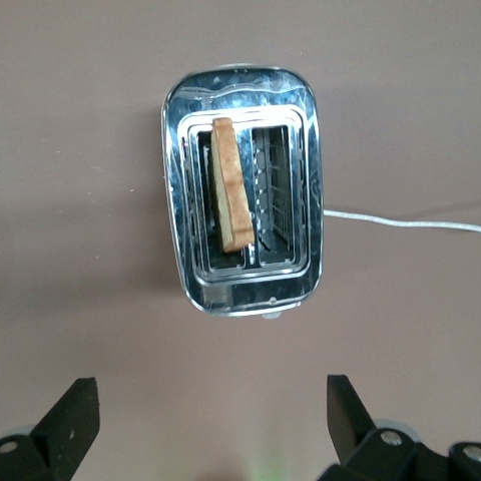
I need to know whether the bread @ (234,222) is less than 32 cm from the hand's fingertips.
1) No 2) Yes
2
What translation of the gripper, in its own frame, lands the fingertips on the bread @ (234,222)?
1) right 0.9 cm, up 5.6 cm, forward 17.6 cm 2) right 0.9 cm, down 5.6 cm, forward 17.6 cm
1
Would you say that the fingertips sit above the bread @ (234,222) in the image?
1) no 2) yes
1
